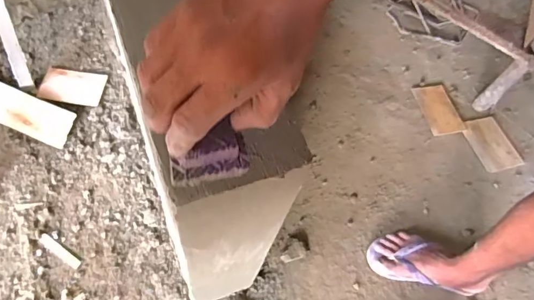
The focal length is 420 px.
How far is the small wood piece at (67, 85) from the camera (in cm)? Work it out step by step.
Opposite edges: (41, 82), (104, 90)
True size ≈ 18.3 cm
Size in pixels = √((104 − 41)² + (90 − 82)²) = 64 px
Depth = focal length × true size / size in pixels = 420 × 18.3 / 64 = 120.1 cm
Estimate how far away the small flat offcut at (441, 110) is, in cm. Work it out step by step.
Opposite edges: (427, 85), (451, 134)
True size ≈ 15.8 cm
Size in pixels = √((451 − 427)² + (134 − 85)²) = 55 px
Depth = focal length × true size / size in pixels = 420 × 15.8 / 55 = 120.7 cm
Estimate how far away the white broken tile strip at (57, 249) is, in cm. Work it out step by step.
Opposite edges: (40, 236), (79, 267)
True size ≈ 11.6 cm
Size in pixels = √((79 − 40)² + (267 − 236)²) = 50 px
Depth = focal length × true size / size in pixels = 420 × 11.6 / 50 = 97.4 cm
